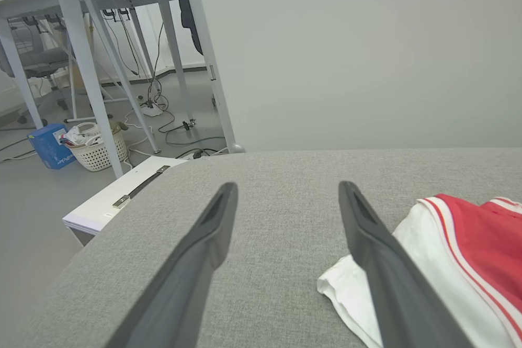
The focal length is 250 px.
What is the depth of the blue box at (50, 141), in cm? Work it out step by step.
Actual span ≈ 21.1 cm
Edges: (43, 127), (63, 166)
Span in pixels = √((63 - 43)² + (166 - 127)²) = 44 px
Depth = focal length × actual span / span in pixels = 250 × 21.1 / 44 = 119.9 cm
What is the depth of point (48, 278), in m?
0.726
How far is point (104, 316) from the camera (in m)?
0.213
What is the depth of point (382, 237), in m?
0.076
